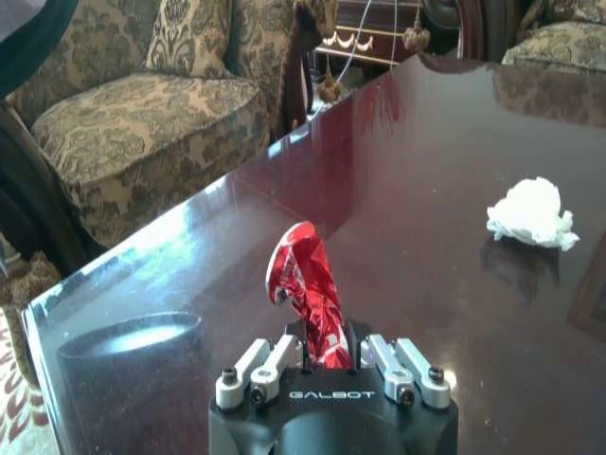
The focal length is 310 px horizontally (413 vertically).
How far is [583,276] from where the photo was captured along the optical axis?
0.281 meters

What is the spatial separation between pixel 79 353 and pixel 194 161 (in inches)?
23.30

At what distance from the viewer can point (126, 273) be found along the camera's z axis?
1.121ft

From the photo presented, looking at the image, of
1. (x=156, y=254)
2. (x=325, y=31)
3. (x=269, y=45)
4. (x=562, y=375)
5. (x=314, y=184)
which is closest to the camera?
(x=562, y=375)

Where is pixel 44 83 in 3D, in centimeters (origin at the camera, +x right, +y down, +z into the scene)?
(-88.0, -36.6, 102.0)

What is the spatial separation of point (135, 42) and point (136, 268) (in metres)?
1.107

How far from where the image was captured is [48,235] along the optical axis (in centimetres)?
65.0

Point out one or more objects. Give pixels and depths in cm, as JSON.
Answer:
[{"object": "dark table", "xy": [427, 133], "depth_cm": 49.4}, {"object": "crushed red can", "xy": [305, 285], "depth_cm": 20.1}, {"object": "white paper wad", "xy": [531, 213], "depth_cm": 29.2}]

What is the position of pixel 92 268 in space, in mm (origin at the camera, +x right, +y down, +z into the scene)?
(-248, 33, 351)

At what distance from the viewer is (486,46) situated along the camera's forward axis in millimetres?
1049

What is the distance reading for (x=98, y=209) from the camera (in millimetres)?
706

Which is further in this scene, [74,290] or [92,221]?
[92,221]

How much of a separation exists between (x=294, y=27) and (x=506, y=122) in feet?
2.203

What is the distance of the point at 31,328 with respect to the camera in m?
0.304

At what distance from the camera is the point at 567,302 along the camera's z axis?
0.265 meters

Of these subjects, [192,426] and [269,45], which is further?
[269,45]

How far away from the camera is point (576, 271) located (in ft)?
0.935

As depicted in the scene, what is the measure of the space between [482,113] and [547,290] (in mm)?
327
